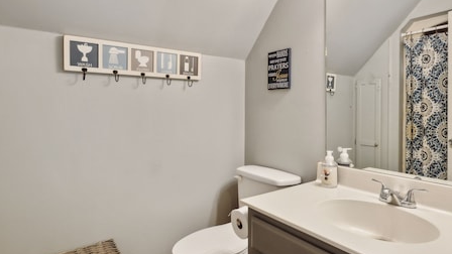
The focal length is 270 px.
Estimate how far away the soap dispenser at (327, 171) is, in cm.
137.6
